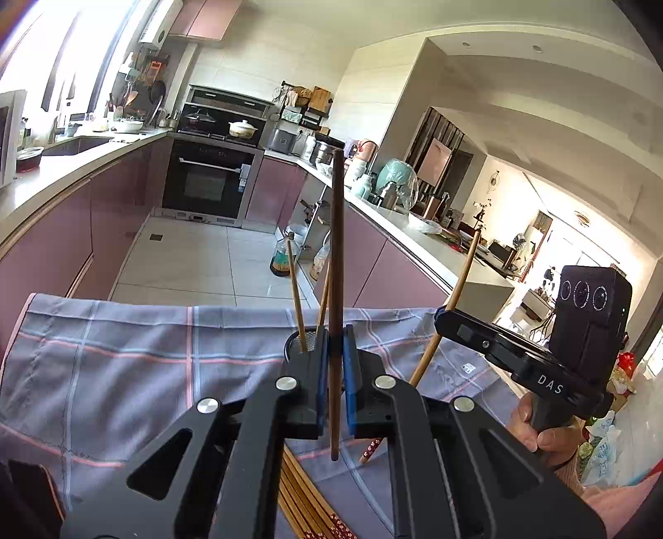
Which is at a greater distance from the camera, the spot at column 536, row 287 or the counter at column 124, row 353? -> The spot at column 536, row 287.
I want the one farther from the camera, the spot at column 215, row 335 or the spot at column 387, row 225. -> The spot at column 387, row 225.
How far is the spot at column 348, row 238 from me, looking through this camera? -> 4.6 feet.
As seen in the photo, which lies farther from the camera: the spot at column 277, row 228 or the spot at column 375, row 230? -> The spot at column 277, row 228.
What's the range from the camera to the spot at column 217, row 118? -> 6.4 feet.
how far between the spot at column 536, row 287 and the counter at column 124, row 353 -> 19.8 feet.
